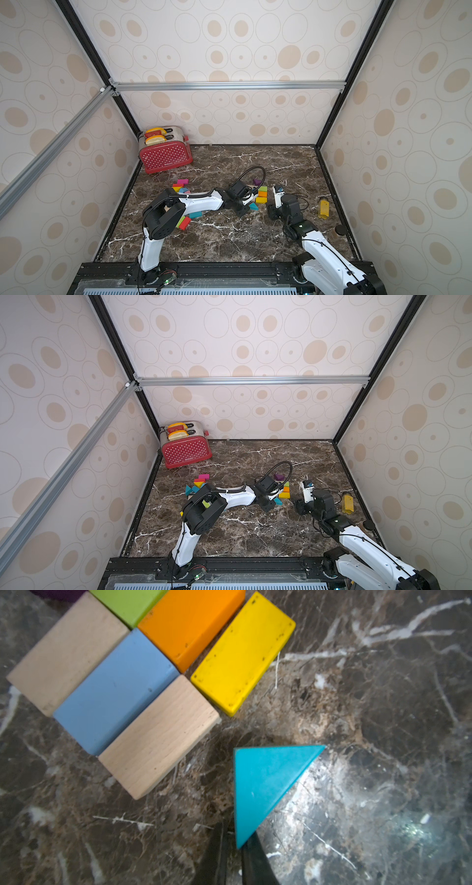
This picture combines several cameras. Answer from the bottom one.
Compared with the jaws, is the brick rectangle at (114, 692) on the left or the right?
left

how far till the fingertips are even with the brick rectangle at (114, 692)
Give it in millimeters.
~23 millimeters

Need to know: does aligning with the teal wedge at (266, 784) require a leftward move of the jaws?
no

